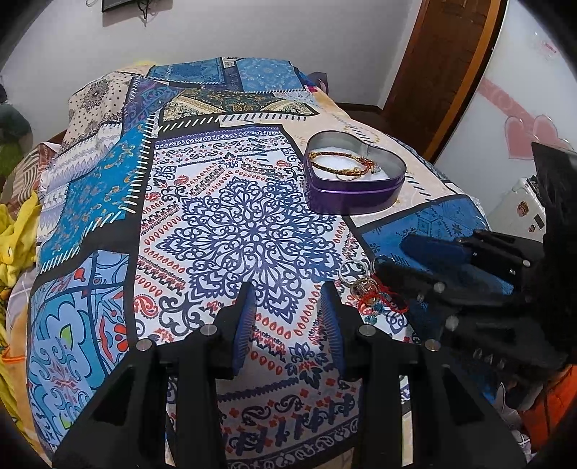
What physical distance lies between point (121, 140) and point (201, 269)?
0.764ft

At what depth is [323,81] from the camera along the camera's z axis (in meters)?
1.220

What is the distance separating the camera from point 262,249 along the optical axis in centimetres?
16.0

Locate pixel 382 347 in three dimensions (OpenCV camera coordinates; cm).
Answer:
(3.3, 4.1, 6.6)

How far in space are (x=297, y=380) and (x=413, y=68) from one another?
2.237 metres

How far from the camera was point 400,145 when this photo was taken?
0.944ft

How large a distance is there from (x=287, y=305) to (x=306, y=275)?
0.026 m

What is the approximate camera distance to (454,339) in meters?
0.070

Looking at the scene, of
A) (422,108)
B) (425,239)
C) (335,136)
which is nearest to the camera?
(425,239)

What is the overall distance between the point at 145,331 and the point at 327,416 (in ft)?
0.352

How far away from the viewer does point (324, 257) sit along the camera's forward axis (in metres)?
0.161

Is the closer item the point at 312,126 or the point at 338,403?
the point at 338,403

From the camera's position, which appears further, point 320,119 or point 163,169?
point 320,119

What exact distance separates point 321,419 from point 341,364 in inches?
2.09

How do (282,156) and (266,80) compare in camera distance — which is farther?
(266,80)

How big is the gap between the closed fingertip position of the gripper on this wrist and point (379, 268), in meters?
0.063

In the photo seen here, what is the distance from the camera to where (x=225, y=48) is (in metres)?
0.966

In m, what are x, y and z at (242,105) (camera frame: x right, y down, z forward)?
(-0.070, -0.191, 0.289)

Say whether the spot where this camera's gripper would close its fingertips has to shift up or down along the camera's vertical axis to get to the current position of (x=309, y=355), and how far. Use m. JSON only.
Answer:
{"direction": "down", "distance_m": 0.037}

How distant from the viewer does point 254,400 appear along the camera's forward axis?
0.276 ft

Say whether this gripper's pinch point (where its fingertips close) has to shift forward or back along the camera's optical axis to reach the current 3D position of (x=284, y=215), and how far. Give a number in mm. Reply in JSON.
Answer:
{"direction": "forward", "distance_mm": 55}

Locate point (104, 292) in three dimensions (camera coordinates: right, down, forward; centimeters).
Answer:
(-11.1, 3.6, 9.5)

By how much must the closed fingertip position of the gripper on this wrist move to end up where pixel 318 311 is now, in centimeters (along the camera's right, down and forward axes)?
(1.9, 1.6, 0.6)

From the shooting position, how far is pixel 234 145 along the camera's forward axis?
245 millimetres

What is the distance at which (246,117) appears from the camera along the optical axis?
0.901 feet

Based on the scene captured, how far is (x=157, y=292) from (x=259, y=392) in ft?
0.259

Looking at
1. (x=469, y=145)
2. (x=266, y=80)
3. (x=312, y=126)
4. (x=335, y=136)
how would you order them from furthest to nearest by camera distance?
(x=469, y=145), (x=266, y=80), (x=312, y=126), (x=335, y=136)
